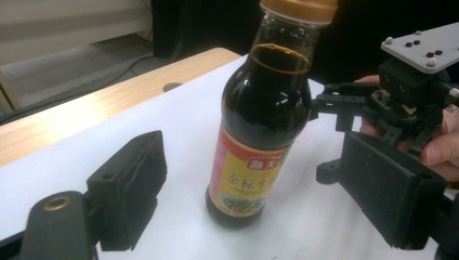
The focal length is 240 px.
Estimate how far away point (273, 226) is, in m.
0.267
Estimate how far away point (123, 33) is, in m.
1.547
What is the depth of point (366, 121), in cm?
24.3
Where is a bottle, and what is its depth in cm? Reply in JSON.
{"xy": [260, 125], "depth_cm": 15.6}
